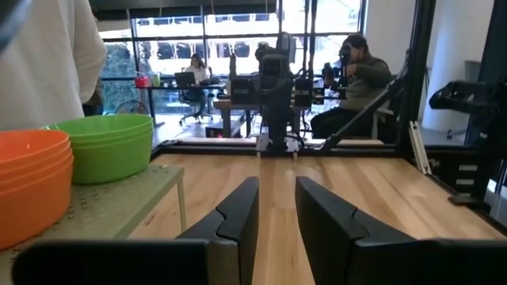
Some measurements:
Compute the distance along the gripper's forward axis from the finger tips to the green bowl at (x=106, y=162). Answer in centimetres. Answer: 15
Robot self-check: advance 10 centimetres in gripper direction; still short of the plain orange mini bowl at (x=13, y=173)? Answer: no
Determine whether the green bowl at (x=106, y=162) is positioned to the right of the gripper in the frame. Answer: no
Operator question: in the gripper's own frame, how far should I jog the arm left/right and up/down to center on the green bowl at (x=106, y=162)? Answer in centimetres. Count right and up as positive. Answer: [-17, -5]
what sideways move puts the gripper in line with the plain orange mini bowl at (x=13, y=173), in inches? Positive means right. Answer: -7
